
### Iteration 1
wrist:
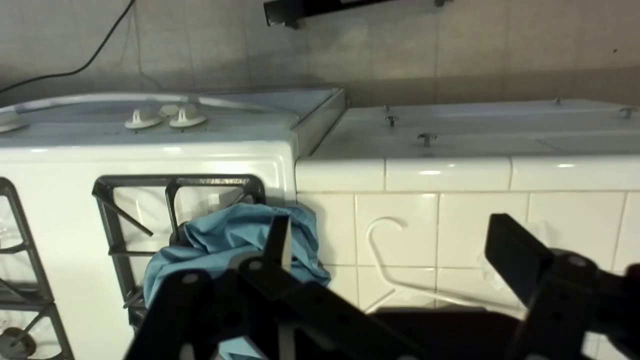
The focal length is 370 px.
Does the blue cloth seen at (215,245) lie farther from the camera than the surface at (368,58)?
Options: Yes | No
No
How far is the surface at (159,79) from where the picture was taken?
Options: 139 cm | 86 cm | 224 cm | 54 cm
139 cm
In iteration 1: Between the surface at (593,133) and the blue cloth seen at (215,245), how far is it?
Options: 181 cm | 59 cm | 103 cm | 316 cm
59 cm
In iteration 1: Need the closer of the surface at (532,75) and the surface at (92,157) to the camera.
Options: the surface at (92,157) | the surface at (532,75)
the surface at (92,157)

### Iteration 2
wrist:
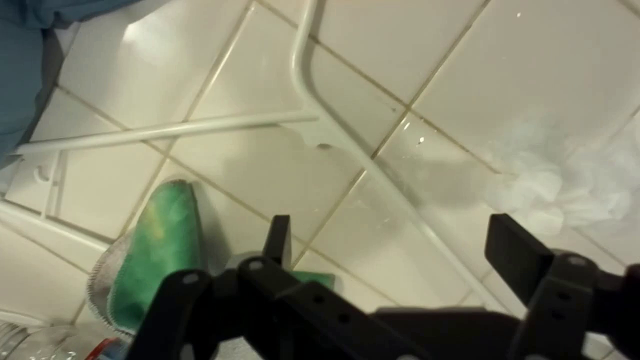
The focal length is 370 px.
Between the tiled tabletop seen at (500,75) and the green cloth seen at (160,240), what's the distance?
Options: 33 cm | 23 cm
23 cm
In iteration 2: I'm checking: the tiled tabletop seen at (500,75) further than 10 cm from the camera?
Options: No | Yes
Yes
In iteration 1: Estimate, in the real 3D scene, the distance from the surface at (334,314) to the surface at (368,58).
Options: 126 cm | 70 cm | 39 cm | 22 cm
126 cm

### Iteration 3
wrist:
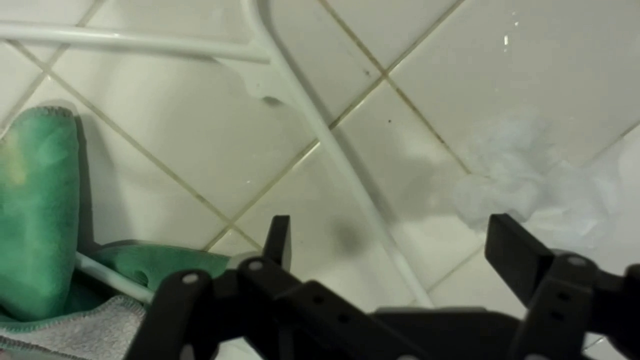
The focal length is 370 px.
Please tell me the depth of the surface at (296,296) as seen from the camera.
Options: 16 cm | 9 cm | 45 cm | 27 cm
9 cm

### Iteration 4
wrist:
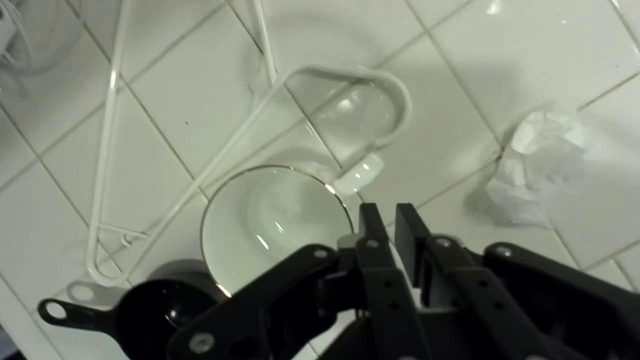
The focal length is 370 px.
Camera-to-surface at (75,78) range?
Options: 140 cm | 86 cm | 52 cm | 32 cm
32 cm
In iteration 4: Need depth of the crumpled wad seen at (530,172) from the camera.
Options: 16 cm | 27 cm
27 cm
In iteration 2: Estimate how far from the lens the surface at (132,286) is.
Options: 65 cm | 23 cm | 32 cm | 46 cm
23 cm
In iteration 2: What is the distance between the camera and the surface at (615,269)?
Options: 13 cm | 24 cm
24 cm
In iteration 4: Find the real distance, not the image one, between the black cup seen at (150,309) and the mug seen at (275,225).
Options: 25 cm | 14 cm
14 cm
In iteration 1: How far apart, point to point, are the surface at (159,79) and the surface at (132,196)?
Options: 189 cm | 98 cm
98 cm
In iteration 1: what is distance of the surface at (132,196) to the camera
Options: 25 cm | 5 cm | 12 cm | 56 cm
56 cm
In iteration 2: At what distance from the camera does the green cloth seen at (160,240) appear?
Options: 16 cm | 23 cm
23 cm
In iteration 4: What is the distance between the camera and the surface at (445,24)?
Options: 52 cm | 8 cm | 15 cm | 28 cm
28 cm
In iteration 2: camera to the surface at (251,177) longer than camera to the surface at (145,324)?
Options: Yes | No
Yes
